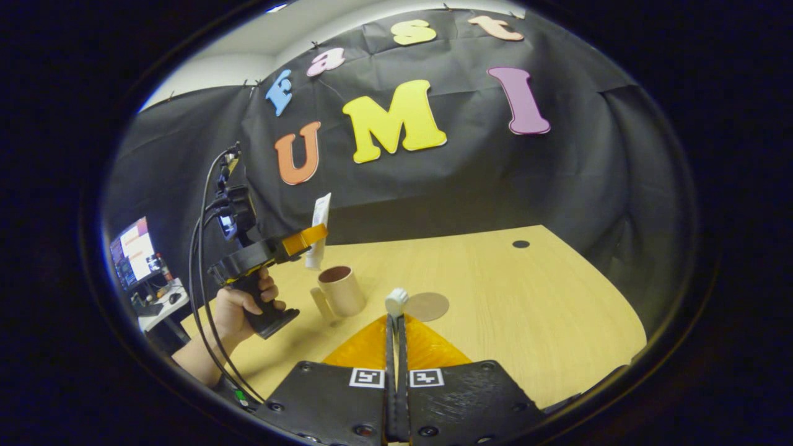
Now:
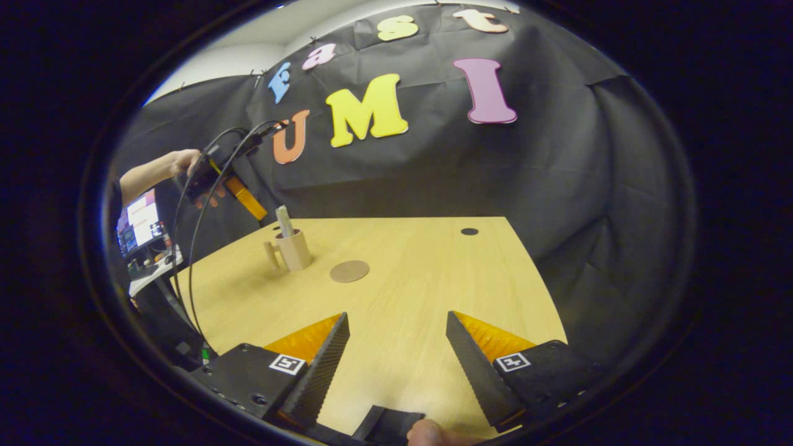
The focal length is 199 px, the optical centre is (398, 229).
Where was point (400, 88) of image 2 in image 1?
[432, 95]
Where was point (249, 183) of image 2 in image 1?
[253, 208]
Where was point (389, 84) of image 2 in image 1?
[420, 91]
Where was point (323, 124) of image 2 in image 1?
[340, 138]
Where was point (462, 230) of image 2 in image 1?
[513, 244]
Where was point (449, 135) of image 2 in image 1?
[492, 147]
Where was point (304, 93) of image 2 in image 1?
[312, 103]
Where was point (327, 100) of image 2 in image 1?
[344, 109]
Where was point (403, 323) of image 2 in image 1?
[524, 349]
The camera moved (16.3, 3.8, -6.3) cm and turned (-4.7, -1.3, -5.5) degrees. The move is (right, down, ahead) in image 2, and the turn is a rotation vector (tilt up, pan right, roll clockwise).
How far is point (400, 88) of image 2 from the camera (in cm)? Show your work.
Same point in image 1: (432, 95)
Lens distortion: too large to triangulate
Depth ≈ 54.3 cm
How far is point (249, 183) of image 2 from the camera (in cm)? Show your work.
Same point in image 1: (253, 208)
Lens distortion: too large to triangulate
Depth ≈ 104.2 cm
